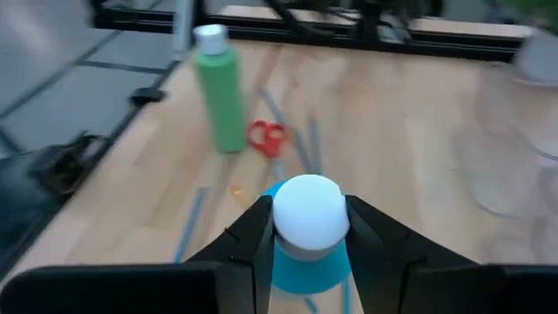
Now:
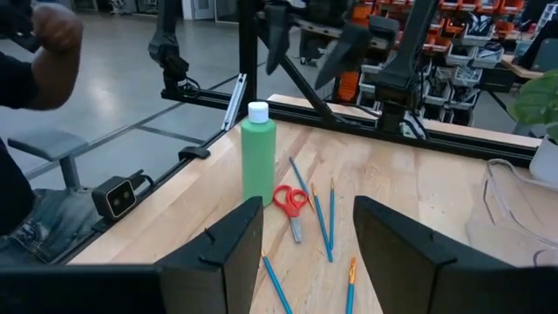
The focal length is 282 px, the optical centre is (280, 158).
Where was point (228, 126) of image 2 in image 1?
[181, 55]
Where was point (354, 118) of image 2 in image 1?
[326, 25]
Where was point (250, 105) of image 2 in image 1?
[201, 30]
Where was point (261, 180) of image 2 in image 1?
[230, 121]
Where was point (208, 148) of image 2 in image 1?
[162, 88]
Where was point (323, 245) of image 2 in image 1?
hidden
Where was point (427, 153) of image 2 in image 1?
[410, 59]
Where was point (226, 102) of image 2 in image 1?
[171, 24]
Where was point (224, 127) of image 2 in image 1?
[176, 57]
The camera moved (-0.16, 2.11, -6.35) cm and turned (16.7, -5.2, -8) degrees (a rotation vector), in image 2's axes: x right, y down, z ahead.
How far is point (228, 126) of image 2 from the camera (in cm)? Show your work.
Same point in image 1: (181, 55)
Lens distortion: small
With the camera's turn undone = (181, 55) rotated by (-16.7, 5.2, 8) degrees = (223, 133)
Shift in y = 133 - 126 = 7 px, too small to triangulate
Depth by eye: about 68.6 cm
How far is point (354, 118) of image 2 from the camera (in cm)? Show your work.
Same point in image 1: (326, 25)
Lens distortion: small
With the camera's turn undone = (326, 25) rotated by (-16.7, 5.2, 8) degrees = (359, 122)
Shift in x = 359 - 354 = 5 px, too small to triangulate
Depth by eye: about 70.7 cm
